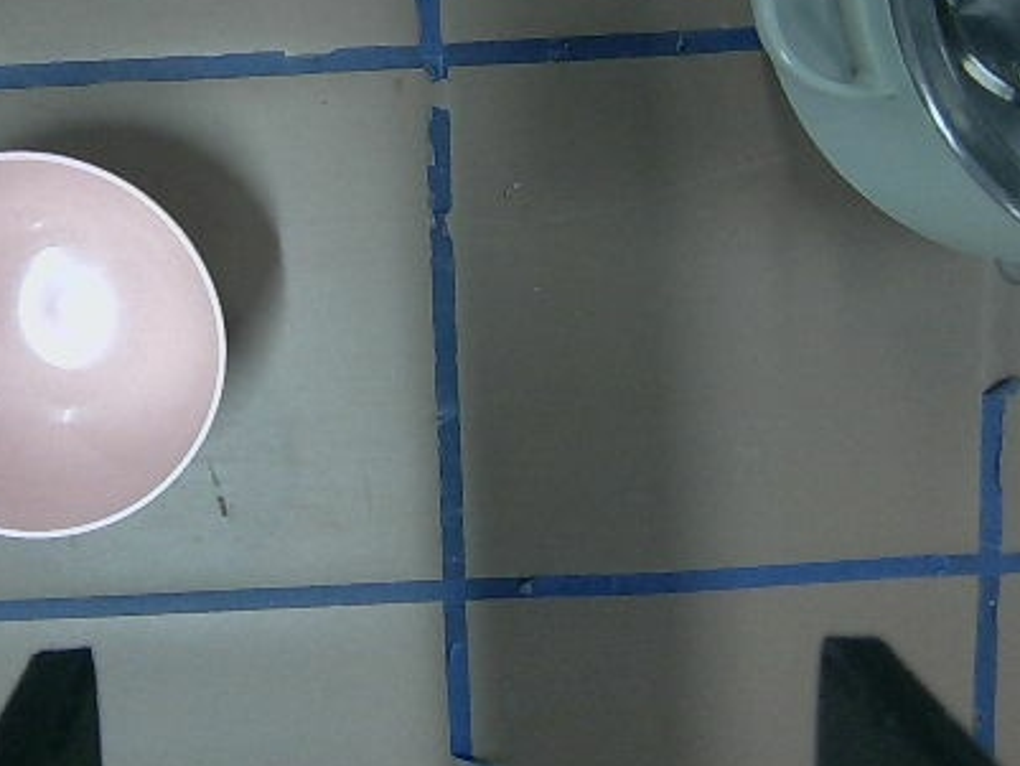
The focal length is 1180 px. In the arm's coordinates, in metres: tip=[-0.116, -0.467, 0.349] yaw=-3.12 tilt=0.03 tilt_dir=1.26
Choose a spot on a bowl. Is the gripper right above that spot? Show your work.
Bowl: at (31, 334)
Spot straight below the gripper: (395, 276)
Error right in the image: about -0.156 m
Error up in the image: about -0.023 m
Image right, in the arm's axes = (cos(yaw), sin(yaw)) = (cos(-3.12), sin(-3.12)) = (-1.000, -0.022)
Image up, in the arm's axes = (-sin(yaw), cos(yaw)) = (0.022, -1.000)
Move = error right * image right + error up * image up = -0.156 * (-1.000, -0.022) + (-0.023) * (0.022, -1.000) = (0.155, 0.026) m
New position = tip + move = (-0.116, -0.467) + (0.155, 0.026) = (0.039, -0.441) m
Distance to move = sqrt(0.155^2 + 0.026^2) = 0.157 m
Lined up (within 0.02 m)? 0.157 >= 0.02, so no
